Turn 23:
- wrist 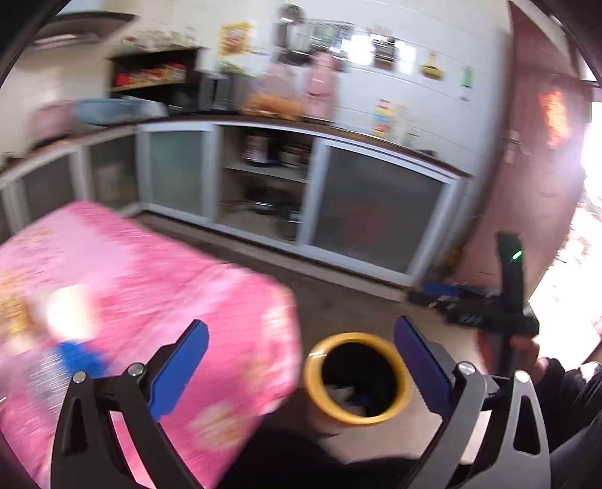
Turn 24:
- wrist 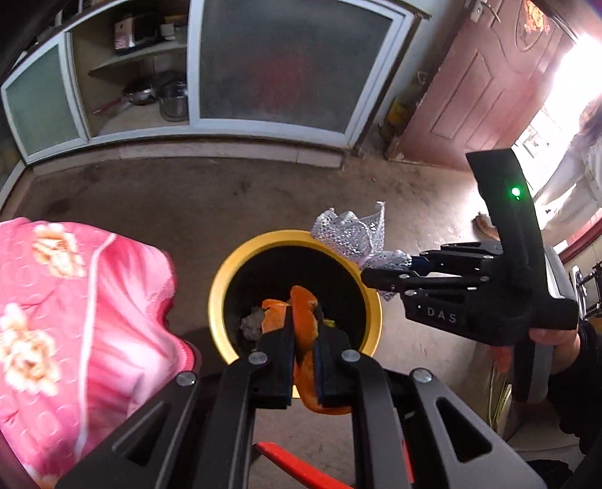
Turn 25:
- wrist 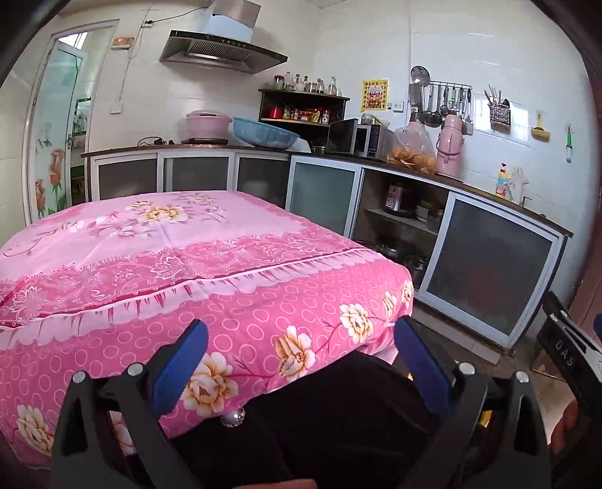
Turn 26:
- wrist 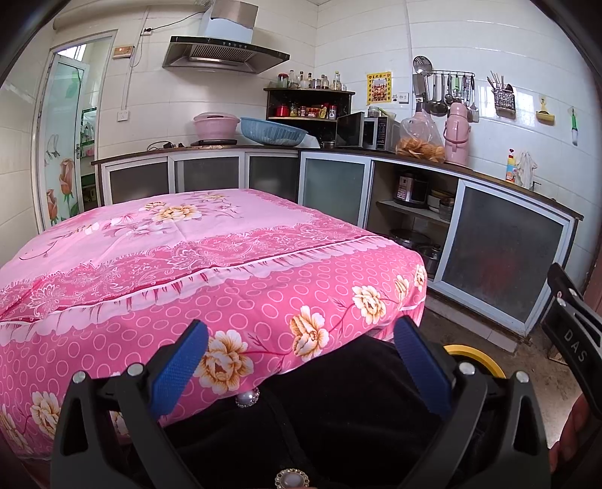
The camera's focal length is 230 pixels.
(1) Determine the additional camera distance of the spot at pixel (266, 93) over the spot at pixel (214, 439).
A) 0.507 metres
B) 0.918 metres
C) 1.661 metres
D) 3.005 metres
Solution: C)
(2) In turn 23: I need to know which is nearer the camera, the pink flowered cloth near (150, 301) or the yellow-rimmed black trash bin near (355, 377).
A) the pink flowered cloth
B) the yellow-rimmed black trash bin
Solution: A)
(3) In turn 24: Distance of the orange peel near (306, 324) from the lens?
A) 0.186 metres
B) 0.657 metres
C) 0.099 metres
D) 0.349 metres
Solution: C)
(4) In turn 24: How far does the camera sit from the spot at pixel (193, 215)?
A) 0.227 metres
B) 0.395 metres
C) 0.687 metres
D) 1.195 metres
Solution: C)
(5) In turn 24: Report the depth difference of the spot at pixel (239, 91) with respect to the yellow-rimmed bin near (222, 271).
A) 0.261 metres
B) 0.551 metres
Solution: A)
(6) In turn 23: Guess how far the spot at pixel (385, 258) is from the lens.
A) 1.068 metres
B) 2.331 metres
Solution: A)
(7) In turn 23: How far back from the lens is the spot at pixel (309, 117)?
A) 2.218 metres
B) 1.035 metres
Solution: B)
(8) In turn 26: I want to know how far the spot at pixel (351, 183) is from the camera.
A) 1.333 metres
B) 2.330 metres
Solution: A)
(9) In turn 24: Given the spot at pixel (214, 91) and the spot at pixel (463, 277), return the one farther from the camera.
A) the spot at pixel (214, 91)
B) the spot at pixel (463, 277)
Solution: A)
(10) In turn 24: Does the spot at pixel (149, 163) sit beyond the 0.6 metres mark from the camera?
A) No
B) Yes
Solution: B)
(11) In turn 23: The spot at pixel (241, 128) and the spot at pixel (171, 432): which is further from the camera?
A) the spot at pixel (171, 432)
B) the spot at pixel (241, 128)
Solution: B)
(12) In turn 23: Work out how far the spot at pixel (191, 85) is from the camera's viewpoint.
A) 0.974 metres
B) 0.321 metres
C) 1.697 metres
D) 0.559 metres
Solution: A)
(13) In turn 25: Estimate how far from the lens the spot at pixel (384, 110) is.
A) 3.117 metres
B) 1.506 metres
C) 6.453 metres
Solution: B)
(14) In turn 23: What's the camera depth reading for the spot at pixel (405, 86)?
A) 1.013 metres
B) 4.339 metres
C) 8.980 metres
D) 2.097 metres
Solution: A)
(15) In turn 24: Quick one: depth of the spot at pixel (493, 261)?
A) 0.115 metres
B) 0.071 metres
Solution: A)
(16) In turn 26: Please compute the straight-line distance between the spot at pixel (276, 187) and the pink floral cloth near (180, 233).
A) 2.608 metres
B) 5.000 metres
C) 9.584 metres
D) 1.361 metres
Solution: D)
